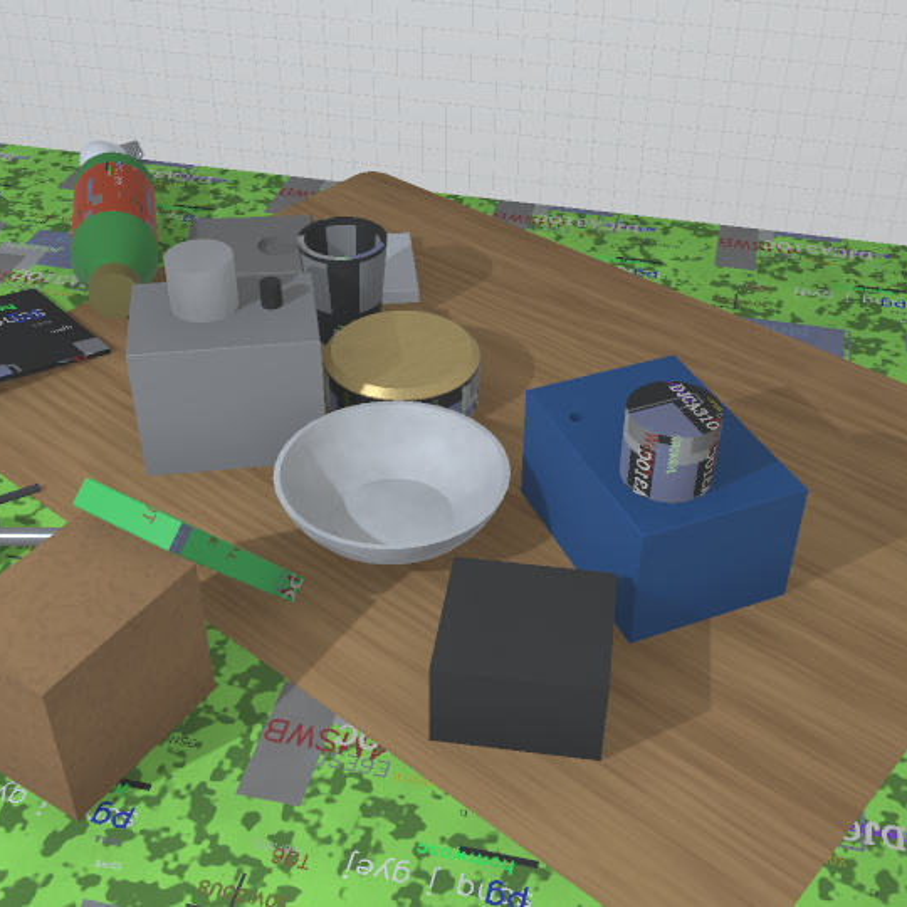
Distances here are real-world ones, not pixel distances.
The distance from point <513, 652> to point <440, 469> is 6 inches.
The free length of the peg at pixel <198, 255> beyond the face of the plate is 1 inch.
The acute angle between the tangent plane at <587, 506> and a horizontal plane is 90 deg.
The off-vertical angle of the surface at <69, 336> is 81 deg.
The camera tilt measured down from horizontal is 38 deg.
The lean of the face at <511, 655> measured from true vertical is 90 deg.
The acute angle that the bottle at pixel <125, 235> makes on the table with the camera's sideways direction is 78 deg.
